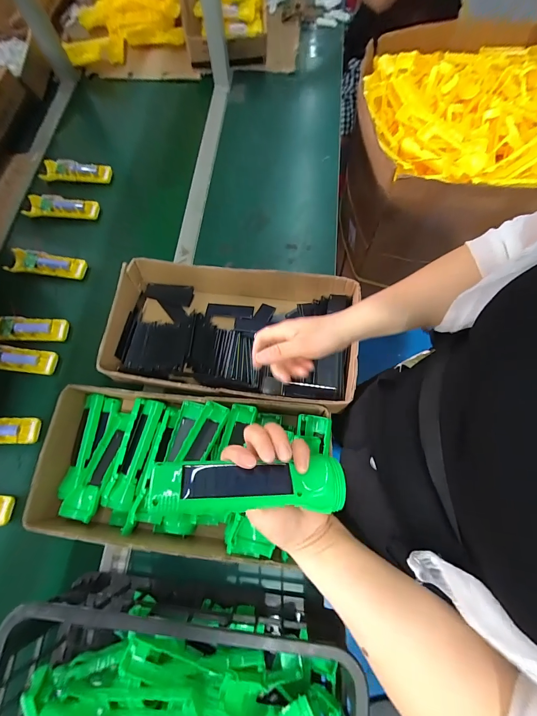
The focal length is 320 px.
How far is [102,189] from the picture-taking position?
76.8 centimetres

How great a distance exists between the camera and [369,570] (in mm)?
273

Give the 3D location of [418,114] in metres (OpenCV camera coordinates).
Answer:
(0.356, -0.576, 0.754)

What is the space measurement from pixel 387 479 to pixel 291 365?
0.17 metres

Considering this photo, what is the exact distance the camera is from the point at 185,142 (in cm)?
112.5

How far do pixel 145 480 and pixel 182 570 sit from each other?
158 millimetres

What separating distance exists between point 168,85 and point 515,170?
94.7cm

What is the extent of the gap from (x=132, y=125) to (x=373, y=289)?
957 mm

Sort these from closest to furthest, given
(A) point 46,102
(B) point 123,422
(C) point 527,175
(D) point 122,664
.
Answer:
(D) point 122,664, (B) point 123,422, (C) point 527,175, (A) point 46,102

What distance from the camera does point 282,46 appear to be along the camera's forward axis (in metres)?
0.89

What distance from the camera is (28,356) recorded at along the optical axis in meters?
0.59

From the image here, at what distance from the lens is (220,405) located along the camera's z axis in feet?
1.62

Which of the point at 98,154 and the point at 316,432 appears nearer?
the point at 316,432

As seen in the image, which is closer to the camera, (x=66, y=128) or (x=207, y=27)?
(x=207, y=27)

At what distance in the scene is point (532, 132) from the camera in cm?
73.0

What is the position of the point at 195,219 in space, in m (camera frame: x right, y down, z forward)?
(-0.160, -0.305, 0.702)

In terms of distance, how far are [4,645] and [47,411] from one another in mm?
330

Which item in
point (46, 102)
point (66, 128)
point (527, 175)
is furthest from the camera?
point (66, 128)

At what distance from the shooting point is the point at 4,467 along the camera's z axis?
56.7 centimetres

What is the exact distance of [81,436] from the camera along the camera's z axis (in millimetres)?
516

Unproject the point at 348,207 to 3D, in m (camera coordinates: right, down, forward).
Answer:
(0.254, -0.477, 1.006)

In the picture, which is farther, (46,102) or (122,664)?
(46,102)

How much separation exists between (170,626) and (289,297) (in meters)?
0.51
